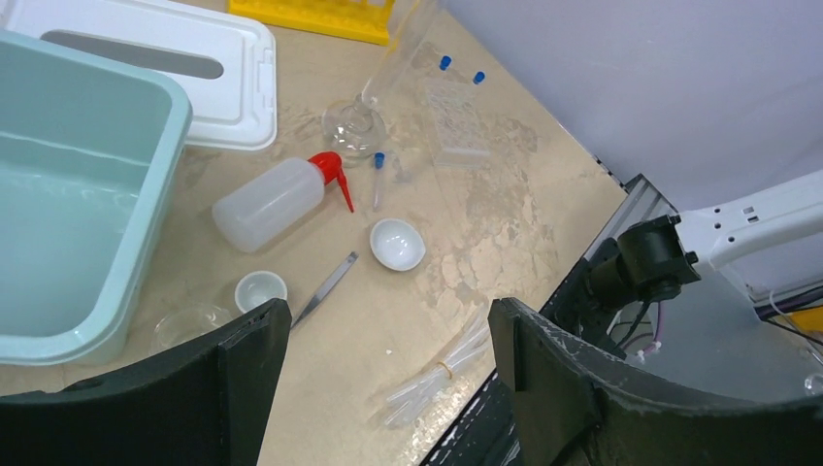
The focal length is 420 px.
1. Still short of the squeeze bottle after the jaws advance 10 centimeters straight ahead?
yes
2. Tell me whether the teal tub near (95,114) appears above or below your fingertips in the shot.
above
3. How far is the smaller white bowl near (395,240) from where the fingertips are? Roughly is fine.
34 centimeters
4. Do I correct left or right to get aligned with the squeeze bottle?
left
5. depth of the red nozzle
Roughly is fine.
46 centimeters
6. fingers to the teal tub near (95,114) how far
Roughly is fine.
33 centimeters
